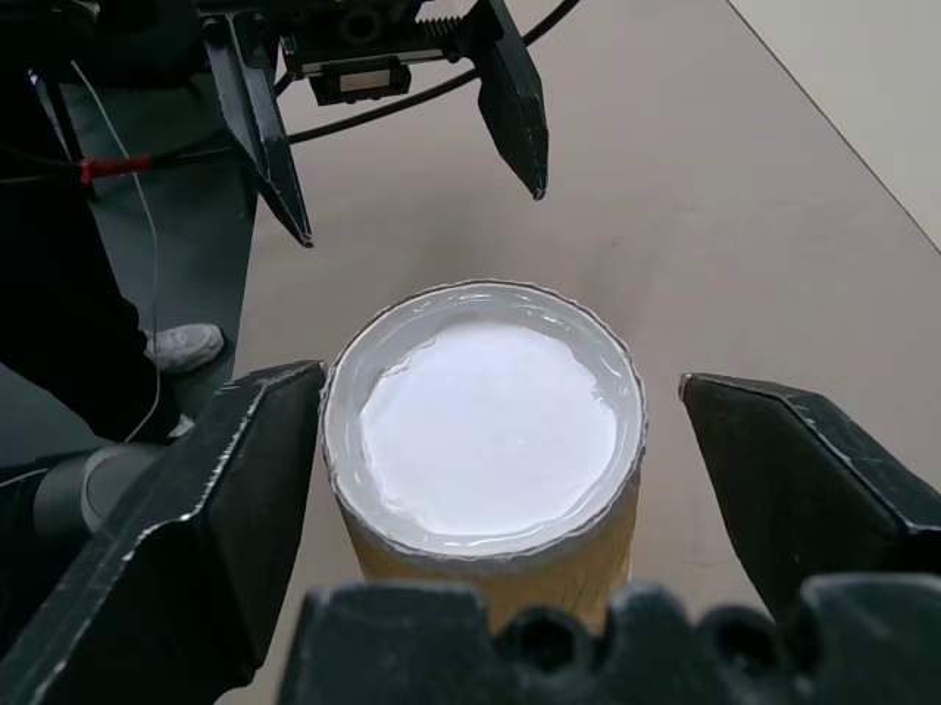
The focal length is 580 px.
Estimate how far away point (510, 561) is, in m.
0.080
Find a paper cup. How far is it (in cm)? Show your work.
Location: (485, 419)
Endpoints: (323, 434), (638, 471)
Span in the image = √((638 − 323)² + (471 − 434)²) = 317 px
Actual span ≈ 4.8 cm
Distance from the camera = focal length × actual span / span in the image = 580 × 4.8 / 317 = 8.8 cm
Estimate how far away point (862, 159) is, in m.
0.364
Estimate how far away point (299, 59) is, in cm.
19.4
